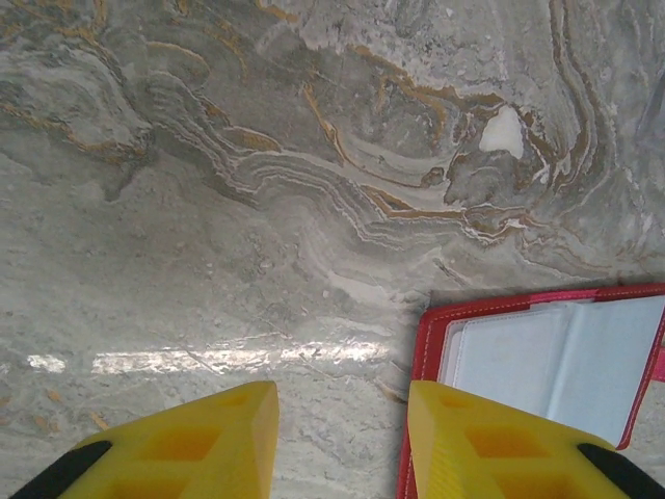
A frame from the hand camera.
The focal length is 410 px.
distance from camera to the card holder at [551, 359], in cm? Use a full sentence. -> Relative to the camera, the card holder at [551, 359] sits at a depth of 18.9 cm.
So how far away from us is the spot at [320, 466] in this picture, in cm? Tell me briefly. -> The spot at [320, 466] is at a depth of 16.6 cm.
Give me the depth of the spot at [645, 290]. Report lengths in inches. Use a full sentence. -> From the lens, the spot at [645, 290] is about 8.1 in away.
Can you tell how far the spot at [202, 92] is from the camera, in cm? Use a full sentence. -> The range from the camera to the spot at [202, 92] is 11.3 cm.
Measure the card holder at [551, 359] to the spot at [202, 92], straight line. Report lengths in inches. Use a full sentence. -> Measured in 3D, the distance from the card holder at [551, 359] to the spot at [202, 92] is 7.2 in.
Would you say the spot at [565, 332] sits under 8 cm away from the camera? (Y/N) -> N
